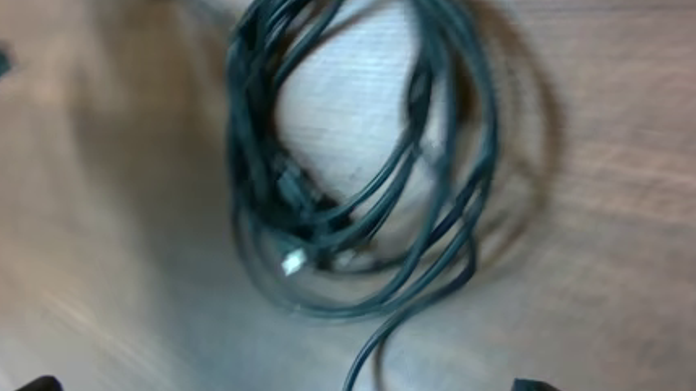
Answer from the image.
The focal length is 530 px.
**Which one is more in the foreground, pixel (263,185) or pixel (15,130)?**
pixel (263,185)

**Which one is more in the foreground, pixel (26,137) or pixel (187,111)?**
pixel (187,111)

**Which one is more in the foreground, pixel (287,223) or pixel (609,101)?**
pixel (609,101)

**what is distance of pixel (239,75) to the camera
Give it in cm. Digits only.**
22.9

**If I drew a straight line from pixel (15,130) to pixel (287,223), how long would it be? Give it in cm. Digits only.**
28.9

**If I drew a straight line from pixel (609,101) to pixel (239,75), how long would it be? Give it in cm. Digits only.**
14.3

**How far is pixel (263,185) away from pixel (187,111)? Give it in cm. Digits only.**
7.3

